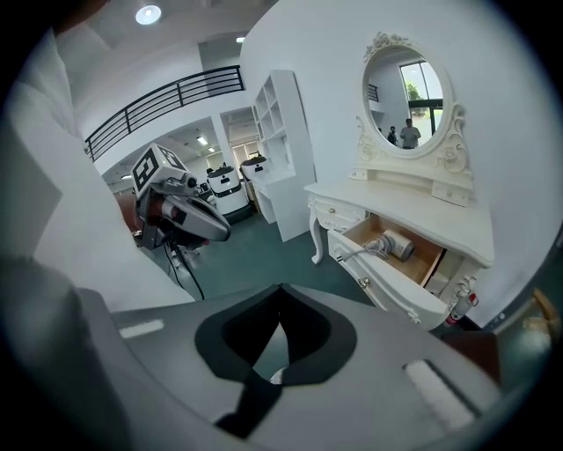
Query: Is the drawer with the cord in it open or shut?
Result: Open
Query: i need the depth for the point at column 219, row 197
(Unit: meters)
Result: around 2.39m
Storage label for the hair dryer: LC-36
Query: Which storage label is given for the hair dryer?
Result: The hair dryer's storage label is LC-36.
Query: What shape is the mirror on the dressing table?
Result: An upright oval
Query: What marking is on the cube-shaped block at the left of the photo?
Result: A black and white square marker pattern
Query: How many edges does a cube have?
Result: A cube has twelve edges.
